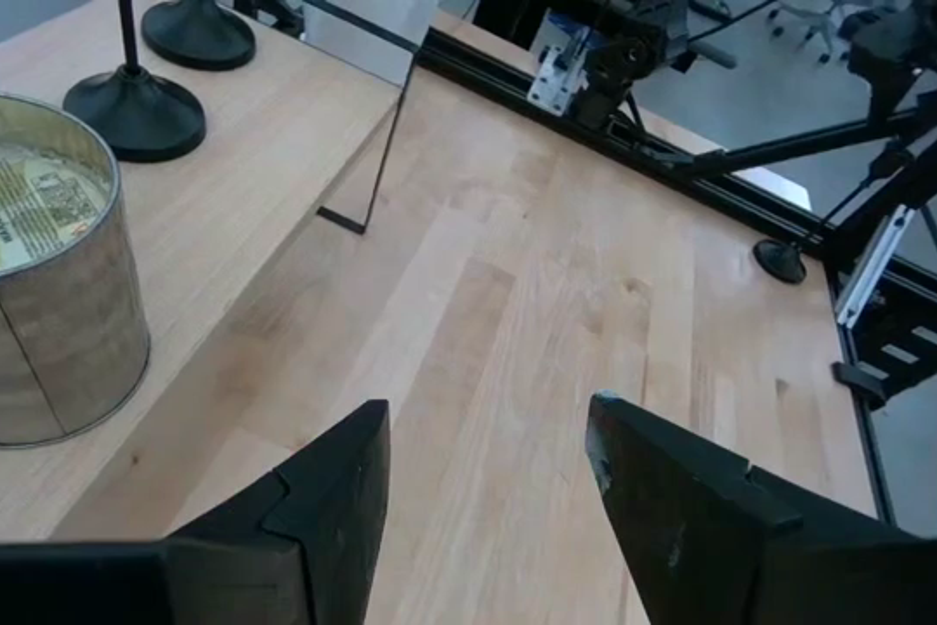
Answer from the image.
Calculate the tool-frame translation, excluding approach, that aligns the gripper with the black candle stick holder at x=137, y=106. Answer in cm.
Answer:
16.2 left, then 6.0 up
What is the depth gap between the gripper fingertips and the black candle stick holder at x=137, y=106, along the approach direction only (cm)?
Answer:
20.8
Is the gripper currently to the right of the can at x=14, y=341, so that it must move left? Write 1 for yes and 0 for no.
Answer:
1
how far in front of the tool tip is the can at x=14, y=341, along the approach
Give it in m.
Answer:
0.042
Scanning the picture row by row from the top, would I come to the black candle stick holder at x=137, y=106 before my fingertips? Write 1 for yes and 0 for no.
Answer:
1
